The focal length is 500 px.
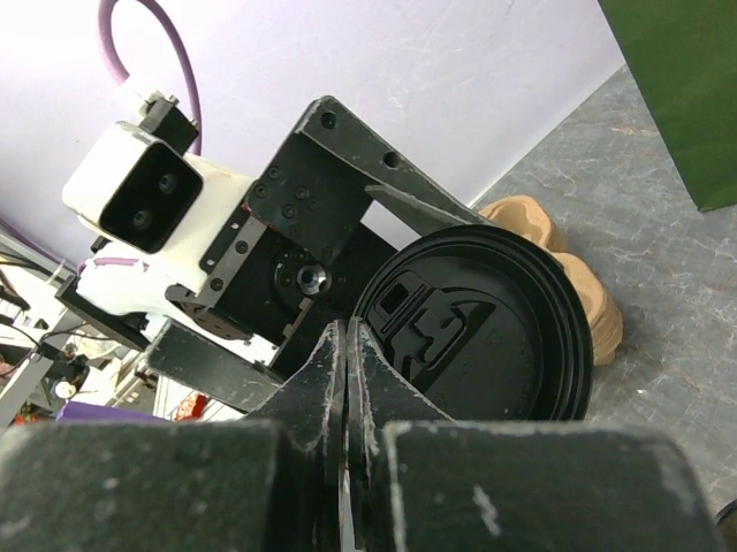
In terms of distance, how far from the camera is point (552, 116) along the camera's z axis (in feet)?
2.52

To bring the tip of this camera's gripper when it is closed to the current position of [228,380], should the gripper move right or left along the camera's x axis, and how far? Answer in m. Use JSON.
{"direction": "left", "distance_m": 0.051}

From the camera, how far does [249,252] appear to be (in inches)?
8.91

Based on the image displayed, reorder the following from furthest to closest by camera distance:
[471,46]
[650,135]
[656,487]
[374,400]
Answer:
[471,46], [650,135], [374,400], [656,487]

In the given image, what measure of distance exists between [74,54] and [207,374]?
0.56 meters

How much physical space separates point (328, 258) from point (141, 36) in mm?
518

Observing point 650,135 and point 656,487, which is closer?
point 656,487

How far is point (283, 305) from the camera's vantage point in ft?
0.78

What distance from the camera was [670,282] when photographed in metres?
0.45

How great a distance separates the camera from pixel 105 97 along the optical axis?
60.3cm

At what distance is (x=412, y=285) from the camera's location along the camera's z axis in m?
0.17

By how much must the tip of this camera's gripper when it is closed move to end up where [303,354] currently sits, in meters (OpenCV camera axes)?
(-0.024, 0.019, 0.078)

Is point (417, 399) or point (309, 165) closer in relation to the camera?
point (417, 399)

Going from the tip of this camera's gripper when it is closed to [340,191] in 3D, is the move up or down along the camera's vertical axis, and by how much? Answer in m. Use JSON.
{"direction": "up", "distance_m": 0.056}

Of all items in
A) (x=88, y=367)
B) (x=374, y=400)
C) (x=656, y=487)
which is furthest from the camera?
(x=88, y=367)

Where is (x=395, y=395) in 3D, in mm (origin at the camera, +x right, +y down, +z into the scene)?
(5, 22, 90)

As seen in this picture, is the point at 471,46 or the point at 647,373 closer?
the point at 647,373

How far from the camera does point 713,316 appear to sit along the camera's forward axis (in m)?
0.41

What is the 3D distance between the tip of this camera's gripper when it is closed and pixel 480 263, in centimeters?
5.6

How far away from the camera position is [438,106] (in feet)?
2.37

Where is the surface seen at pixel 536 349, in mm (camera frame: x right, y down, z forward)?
(58, 25, 174)

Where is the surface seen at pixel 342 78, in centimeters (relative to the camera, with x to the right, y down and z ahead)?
(-3.6, -27.0, 68.0)

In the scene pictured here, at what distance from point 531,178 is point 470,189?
0.14m

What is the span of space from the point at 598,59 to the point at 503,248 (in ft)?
2.33

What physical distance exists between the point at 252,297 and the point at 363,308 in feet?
0.26

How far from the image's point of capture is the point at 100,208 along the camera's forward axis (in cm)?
18.2
